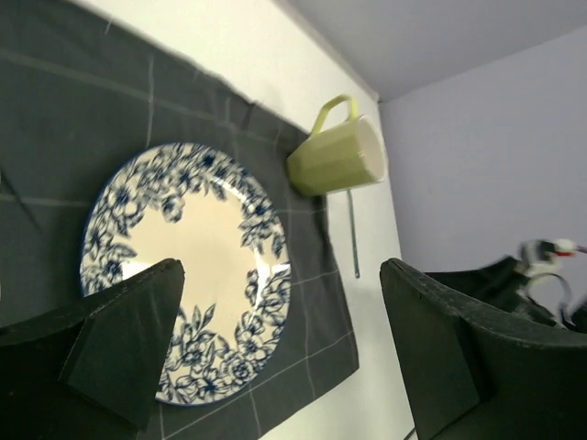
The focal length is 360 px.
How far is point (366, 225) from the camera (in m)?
0.659
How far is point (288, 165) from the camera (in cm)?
45.8
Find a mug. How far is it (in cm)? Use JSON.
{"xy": [343, 156], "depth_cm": 40.9}
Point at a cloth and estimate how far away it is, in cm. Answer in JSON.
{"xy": [93, 96], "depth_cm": 24.9}
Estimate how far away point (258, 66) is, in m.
0.460
